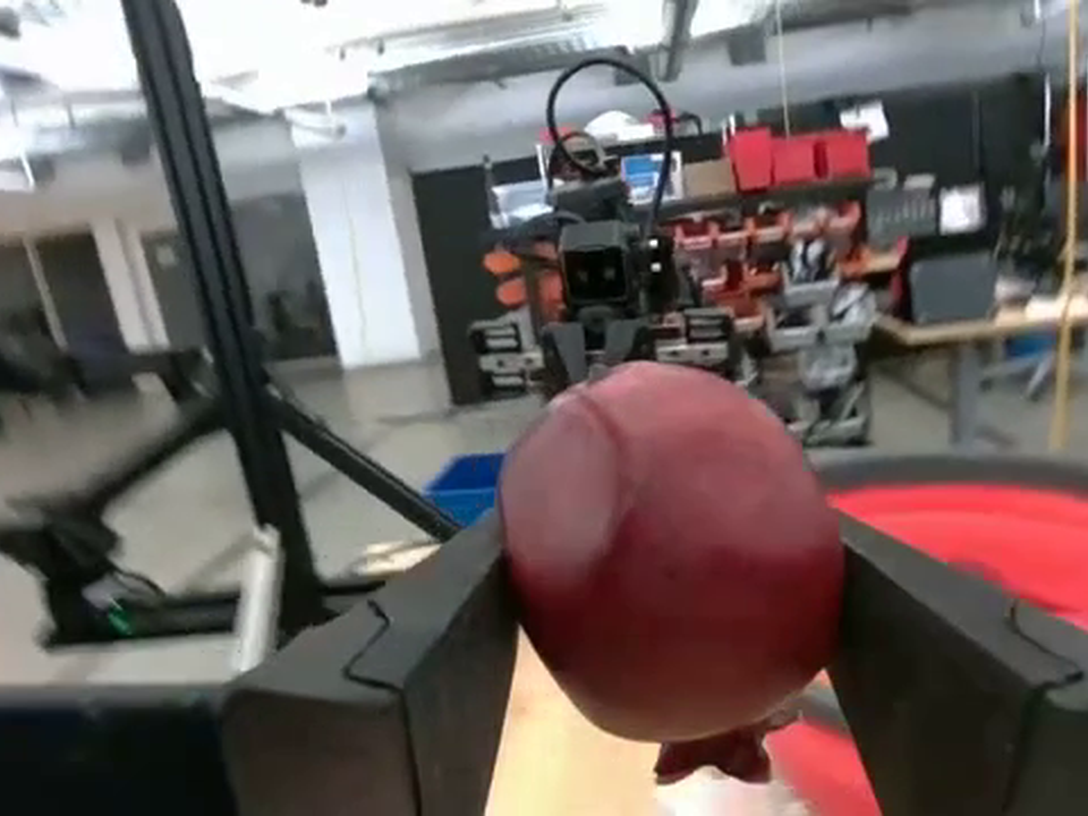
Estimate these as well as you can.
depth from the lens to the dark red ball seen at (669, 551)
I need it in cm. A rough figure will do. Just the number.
8
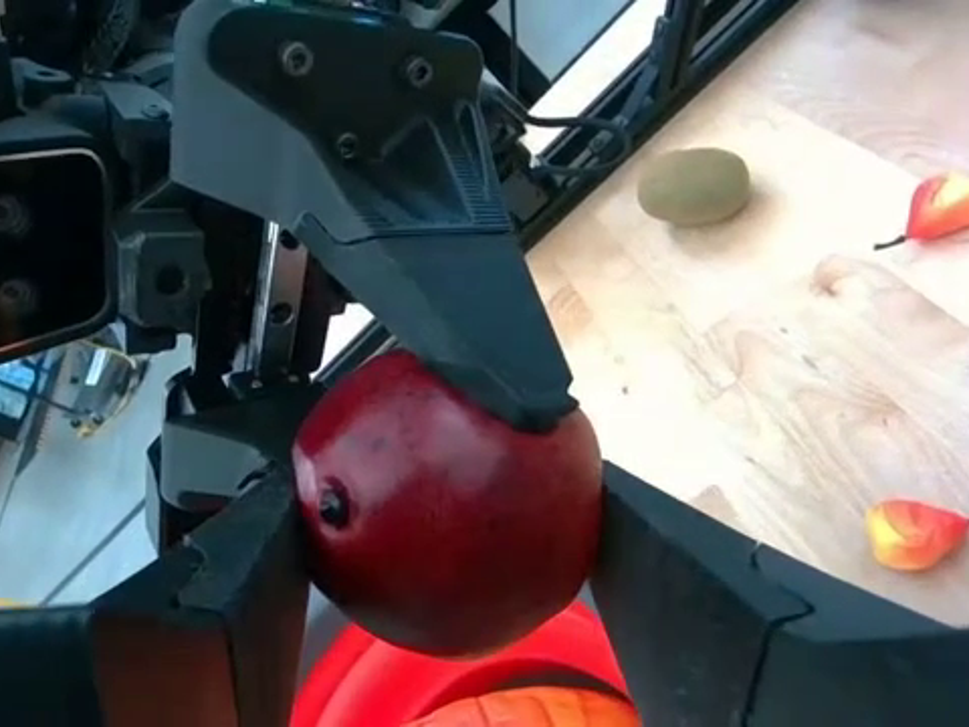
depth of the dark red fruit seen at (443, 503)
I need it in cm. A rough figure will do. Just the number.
8
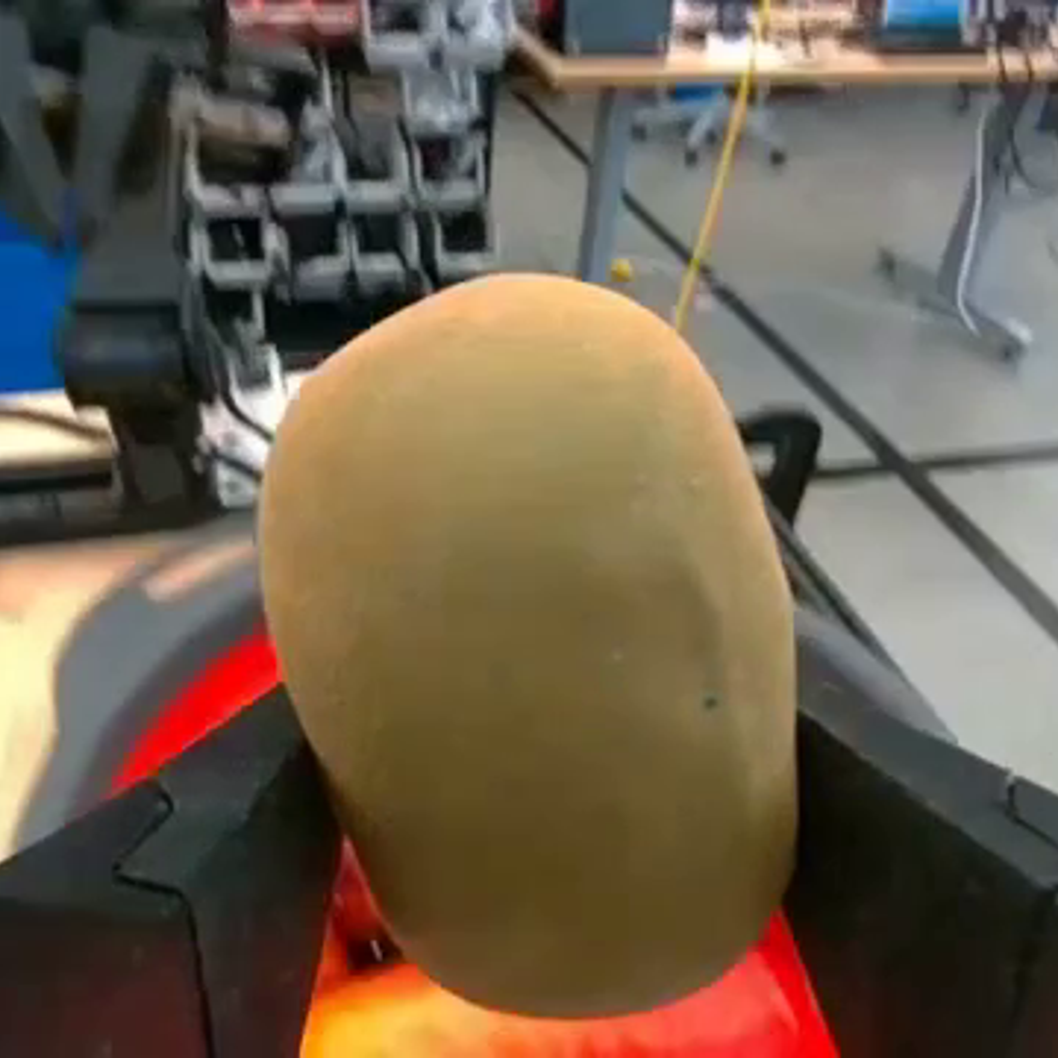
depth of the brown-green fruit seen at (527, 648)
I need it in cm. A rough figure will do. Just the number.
8
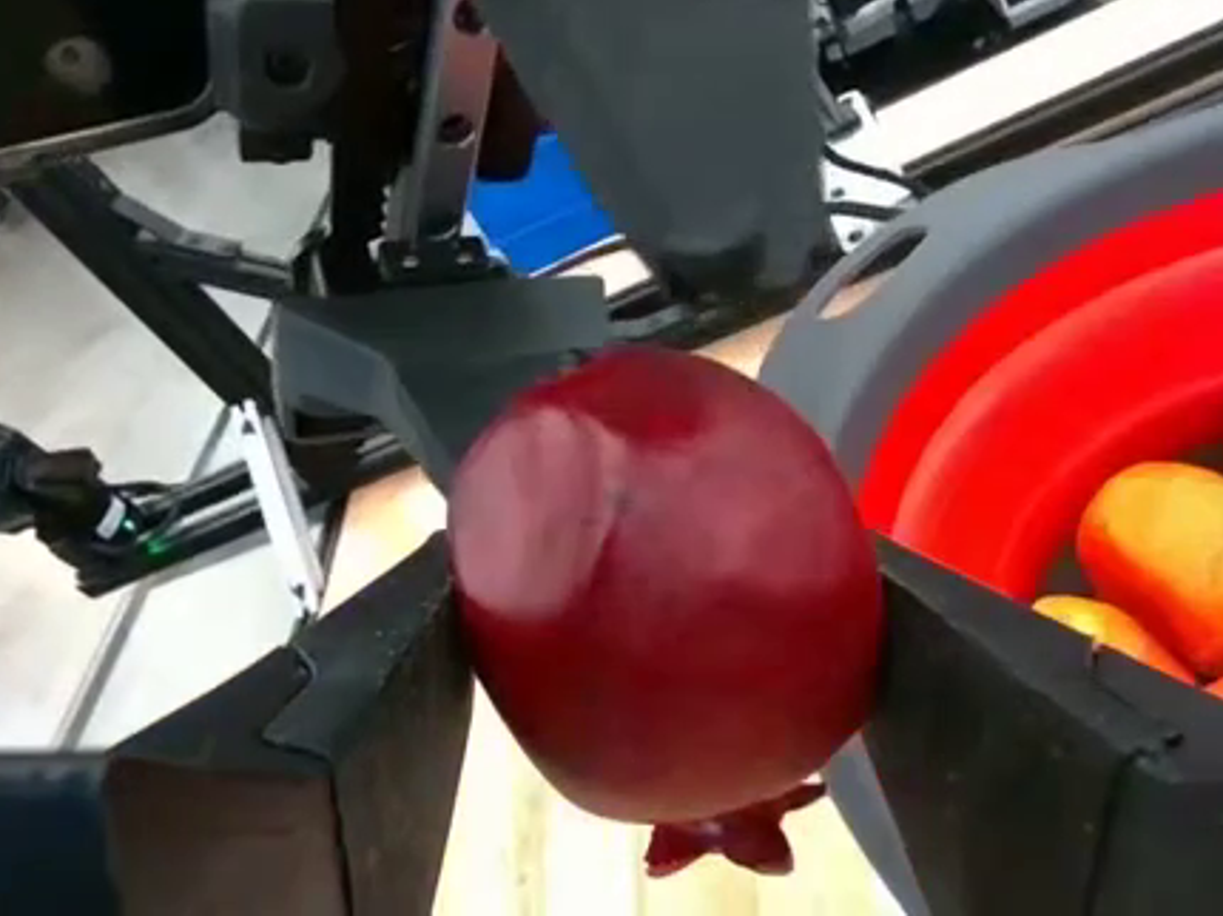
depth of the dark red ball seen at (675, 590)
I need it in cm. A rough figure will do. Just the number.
8
